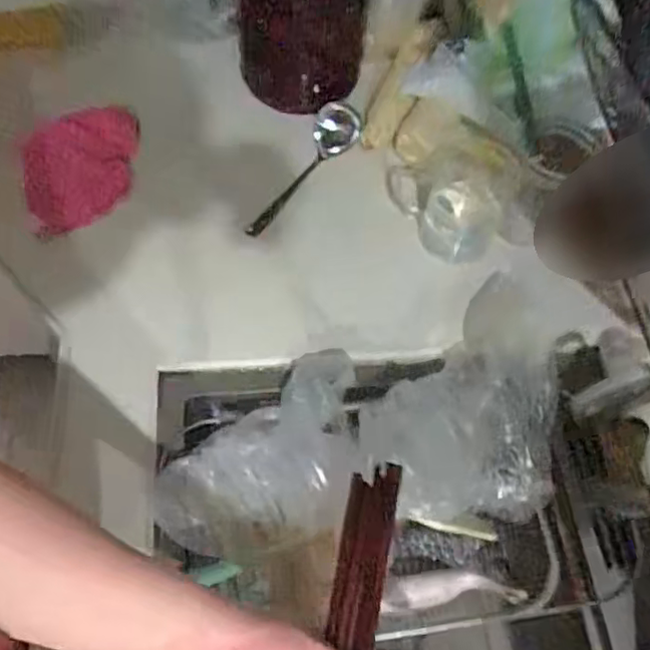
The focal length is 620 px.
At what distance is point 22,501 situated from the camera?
0.347m

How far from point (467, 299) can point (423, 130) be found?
0.200 metres

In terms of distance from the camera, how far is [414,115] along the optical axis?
2.326 ft

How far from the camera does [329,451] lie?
547mm

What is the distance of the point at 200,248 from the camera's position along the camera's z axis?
73.0 cm

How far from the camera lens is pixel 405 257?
0.673 metres

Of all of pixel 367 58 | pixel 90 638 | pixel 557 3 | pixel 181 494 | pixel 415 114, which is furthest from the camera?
pixel 367 58

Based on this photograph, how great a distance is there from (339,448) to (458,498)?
109 millimetres

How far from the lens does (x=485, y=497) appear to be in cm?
51.9

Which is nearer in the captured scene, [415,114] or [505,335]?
[505,335]

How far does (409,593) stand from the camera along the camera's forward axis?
1.778 feet

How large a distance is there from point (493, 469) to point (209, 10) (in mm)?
551

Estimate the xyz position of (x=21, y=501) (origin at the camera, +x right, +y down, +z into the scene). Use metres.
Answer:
(-0.175, 0.101, 0.347)

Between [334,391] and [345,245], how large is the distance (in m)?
0.189

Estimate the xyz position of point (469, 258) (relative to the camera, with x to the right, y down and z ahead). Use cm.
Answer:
(15.1, -6.9, 66.3)

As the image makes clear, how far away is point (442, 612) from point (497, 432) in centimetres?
16.8

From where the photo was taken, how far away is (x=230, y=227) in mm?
711

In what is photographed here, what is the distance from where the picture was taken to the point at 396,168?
70.9cm

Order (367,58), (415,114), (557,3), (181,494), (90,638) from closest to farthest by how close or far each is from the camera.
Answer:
1. (90,638)
2. (181,494)
3. (557,3)
4. (415,114)
5. (367,58)

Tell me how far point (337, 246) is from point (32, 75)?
1.240ft

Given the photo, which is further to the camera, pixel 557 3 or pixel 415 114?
pixel 415 114

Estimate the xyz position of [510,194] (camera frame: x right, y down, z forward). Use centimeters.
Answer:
(18.5, -13.0, 64.2)

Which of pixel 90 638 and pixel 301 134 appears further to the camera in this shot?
pixel 301 134
